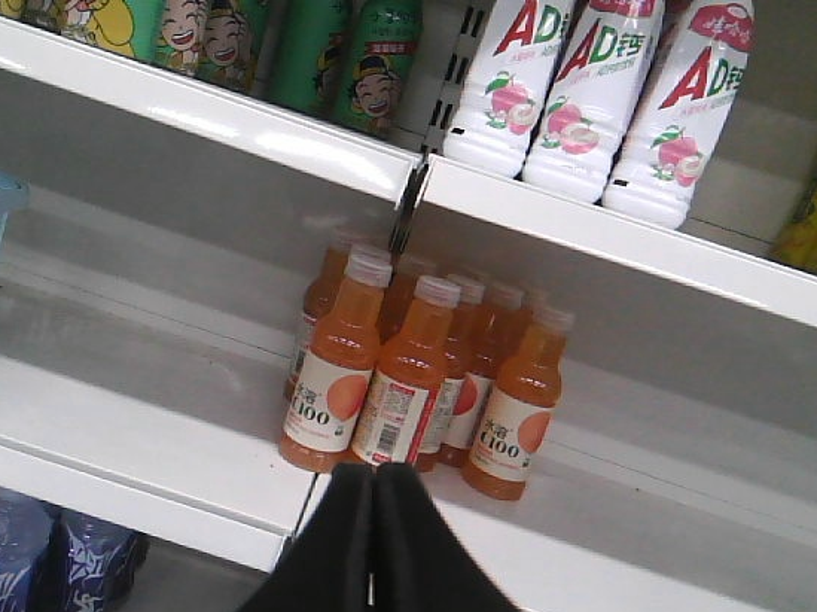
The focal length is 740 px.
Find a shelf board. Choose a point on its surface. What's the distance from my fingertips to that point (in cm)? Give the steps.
Where the fingertips would meet: at (374, 518), depth ≈ 12.0 cm
Shelf board: at (357, 163), depth ≈ 47.8 cm
Ahead = object depth − fingertip depth = 47.8 − 12.0 = 35.8 cm
Right of the fingertips ≈ -1.1 cm
Down from the fingertips ≈ -14.2 cm
Total distance = √(ahead² + right² + down²) = √(35.8² + (-1.1)² + (-14.2)²) = 38.5 cm
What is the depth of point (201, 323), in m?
0.88
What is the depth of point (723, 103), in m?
0.53
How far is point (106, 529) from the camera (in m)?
0.73
